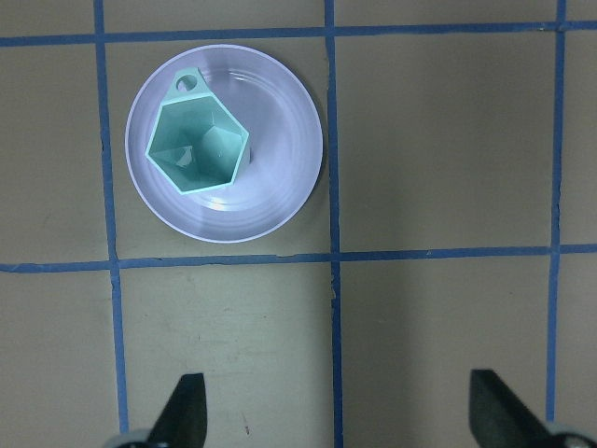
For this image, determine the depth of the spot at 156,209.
448 mm
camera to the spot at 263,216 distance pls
458 mm
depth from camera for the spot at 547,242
477 mm
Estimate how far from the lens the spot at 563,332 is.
485 mm
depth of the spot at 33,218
472 mm
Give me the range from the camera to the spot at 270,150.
460 mm
